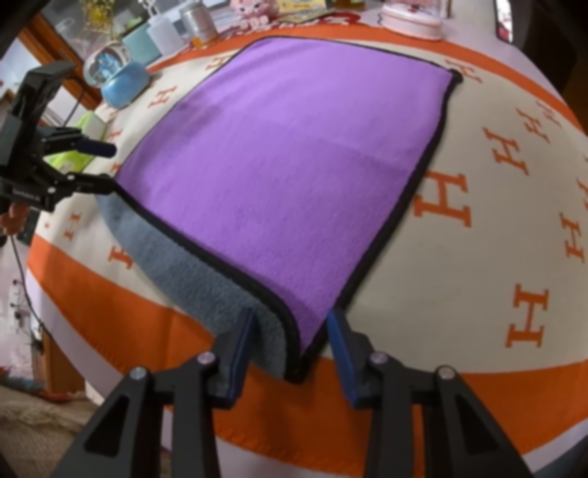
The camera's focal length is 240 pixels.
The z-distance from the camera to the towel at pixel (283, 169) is 16.7cm.
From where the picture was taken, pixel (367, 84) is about 18.5cm away.
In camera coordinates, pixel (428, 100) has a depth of 16.6cm.
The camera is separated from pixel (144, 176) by 20.2cm.
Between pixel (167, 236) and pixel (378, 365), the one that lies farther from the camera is pixel (167, 236).
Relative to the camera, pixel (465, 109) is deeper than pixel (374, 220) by 2.2cm.
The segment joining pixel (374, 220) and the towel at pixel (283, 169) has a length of 7.5cm.
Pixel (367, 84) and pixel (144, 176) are 24.4cm apart.
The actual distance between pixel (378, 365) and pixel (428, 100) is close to 22.4cm.
